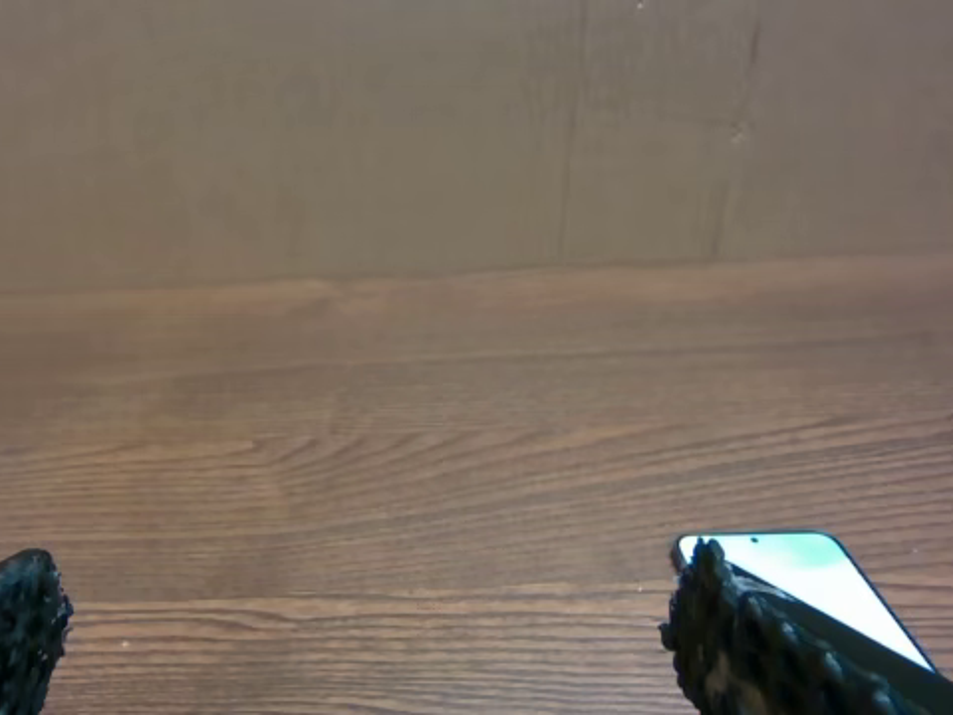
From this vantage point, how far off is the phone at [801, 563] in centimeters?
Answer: Approx. 28.9 centimeters.
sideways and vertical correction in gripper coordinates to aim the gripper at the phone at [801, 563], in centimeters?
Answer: Right: 19.1 centimeters / down: 13.7 centimeters.
